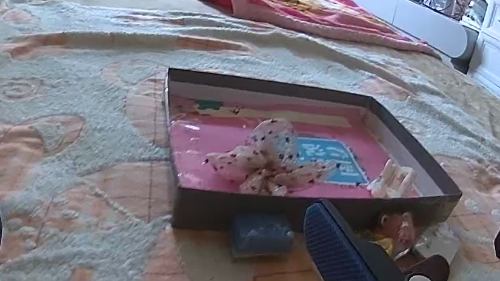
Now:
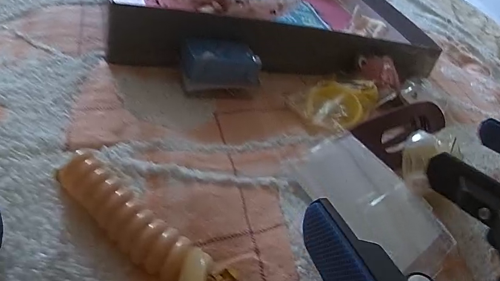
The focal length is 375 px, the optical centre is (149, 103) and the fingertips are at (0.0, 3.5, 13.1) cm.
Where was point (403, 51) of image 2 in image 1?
[423, 203]
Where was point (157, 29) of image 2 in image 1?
[213, 206]
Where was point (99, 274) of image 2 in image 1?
out of view
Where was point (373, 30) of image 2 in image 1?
[401, 181]
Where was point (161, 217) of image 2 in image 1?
out of view
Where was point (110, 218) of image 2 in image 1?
out of view
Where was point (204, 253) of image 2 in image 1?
out of view
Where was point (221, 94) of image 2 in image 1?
[261, 259]
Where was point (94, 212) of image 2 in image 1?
out of view
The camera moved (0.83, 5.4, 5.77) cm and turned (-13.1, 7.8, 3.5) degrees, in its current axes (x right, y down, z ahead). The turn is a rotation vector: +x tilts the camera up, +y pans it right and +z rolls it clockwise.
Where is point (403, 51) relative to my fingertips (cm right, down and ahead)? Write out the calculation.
Match in image 1: (423, 203)
Lens distortion: too large to triangulate
Depth by eye: about 25.1 cm
Right of the camera: about 20.6 cm
Down from the camera: about -4.2 cm
Offset = (right, down, depth) - fingertips = (20.6, -4.2, 25.1) - (0.0, 3.5, 13.1) = (20.6, -7.7, 12.0) cm
Is that point where the fingertips would close? no
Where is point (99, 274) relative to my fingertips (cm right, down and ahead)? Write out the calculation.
Match in image 1: out of view, so can't triangulate
Depth by eye: about 11.5 cm
Right of the camera: about -1.7 cm
Down from the camera: about 5.7 cm
Offset = (right, down, depth) - fingertips = (-1.7, 5.7, 11.5) - (0.0, 3.5, 13.1) = (-1.7, 2.2, -1.6) cm
Is that point where the fingertips would close? maybe
